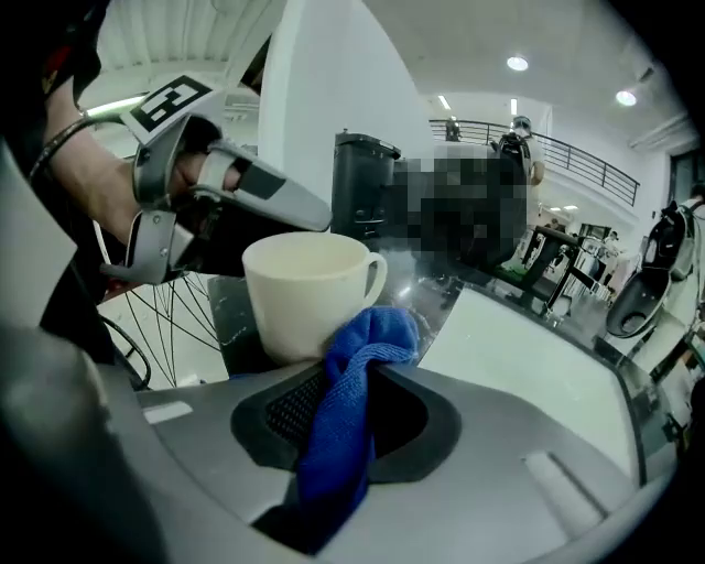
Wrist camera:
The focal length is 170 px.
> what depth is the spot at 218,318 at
Looks like 6.4 in.
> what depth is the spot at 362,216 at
Looks like 43.7 in.
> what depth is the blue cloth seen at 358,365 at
Looks like 3.1 in.
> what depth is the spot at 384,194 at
Looks like 45.0 in.
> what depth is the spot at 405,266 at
Looks like 13.8 in.
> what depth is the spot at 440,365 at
Looks like 5.9 in.
